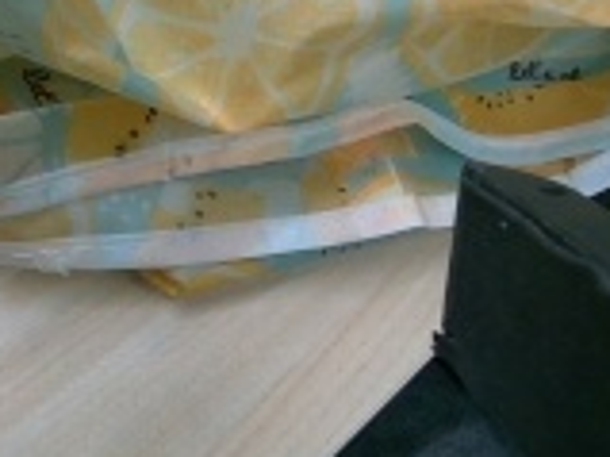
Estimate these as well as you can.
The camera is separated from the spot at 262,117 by 6.0 in.
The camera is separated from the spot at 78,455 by 6.4 in.
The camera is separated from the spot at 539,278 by 3.5 in.
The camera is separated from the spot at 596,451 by 3.3 in.
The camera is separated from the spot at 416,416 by 9.2 in.
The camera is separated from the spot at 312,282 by 7.4 in.
